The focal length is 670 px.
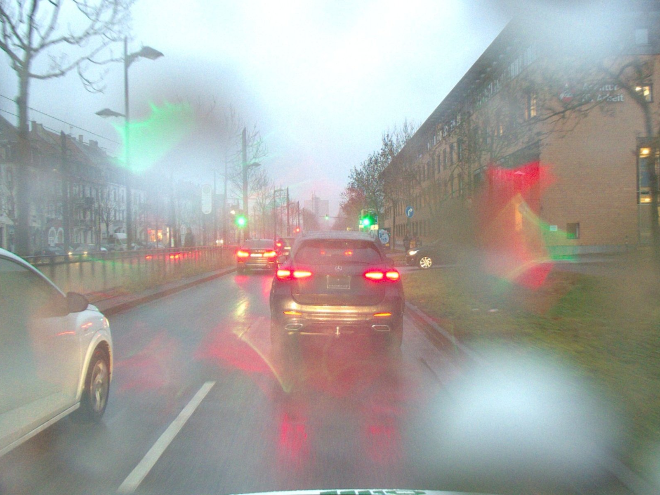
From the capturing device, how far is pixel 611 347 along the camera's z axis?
7.98 meters

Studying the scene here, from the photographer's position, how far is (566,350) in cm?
800

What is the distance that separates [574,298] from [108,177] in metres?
42.5

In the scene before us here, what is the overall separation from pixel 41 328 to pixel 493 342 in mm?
5984

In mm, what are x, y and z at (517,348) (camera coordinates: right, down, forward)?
(2336, 1202, 8259)

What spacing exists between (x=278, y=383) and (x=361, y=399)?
1074 millimetres

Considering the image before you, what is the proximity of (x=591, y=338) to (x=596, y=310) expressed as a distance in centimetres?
302

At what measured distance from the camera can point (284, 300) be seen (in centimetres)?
829

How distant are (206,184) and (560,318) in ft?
76.7

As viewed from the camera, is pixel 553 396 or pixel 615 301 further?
pixel 615 301

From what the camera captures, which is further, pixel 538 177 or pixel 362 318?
pixel 538 177

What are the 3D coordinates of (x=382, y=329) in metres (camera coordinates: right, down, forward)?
(0.65, 0.98, 8.35)

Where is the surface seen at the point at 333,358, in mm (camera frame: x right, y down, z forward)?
(40, 1320, 8297)

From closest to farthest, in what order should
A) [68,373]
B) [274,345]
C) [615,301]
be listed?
[68,373], [274,345], [615,301]

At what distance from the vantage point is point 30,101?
1249 centimetres

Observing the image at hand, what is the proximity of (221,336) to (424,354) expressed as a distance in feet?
8.43

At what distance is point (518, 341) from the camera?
8761mm

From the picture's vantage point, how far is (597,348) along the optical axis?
7853 mm

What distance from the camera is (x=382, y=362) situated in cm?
829

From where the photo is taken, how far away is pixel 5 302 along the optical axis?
3.94m

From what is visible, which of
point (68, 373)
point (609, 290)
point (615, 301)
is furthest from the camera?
point (609, 290)

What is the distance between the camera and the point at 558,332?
930cm

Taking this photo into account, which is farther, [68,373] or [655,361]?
[655,361]
